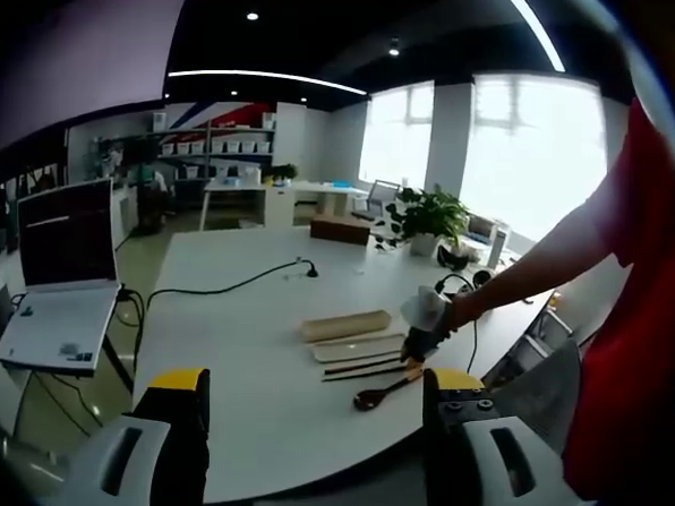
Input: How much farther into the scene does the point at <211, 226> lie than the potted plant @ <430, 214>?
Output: 2.35 m
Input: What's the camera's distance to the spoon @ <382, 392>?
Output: 0.39 m
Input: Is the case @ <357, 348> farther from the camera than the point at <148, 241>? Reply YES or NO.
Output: NO
